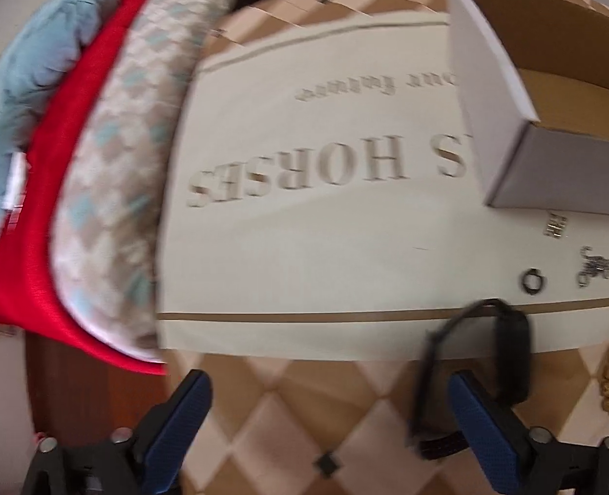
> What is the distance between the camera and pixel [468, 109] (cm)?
approximately 14.4 cm
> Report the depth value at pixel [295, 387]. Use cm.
approximately 14.5 cm
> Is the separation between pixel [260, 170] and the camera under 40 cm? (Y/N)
Y
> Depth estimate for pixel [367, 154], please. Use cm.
approximately 16.3 cm
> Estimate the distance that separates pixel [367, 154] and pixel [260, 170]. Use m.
approximately 0.066 m
